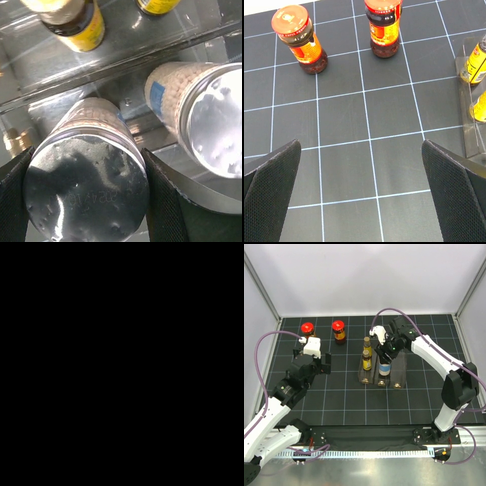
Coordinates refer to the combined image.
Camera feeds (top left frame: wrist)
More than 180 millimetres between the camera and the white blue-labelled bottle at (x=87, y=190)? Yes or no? no
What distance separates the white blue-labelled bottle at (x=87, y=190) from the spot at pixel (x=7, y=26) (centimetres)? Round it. About 21 centimetres.
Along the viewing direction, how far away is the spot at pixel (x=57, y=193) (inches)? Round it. 4 inches from the camera.
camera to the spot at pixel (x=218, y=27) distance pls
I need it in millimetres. It's about 261 millimetres away.
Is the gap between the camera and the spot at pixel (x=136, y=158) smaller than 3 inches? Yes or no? no
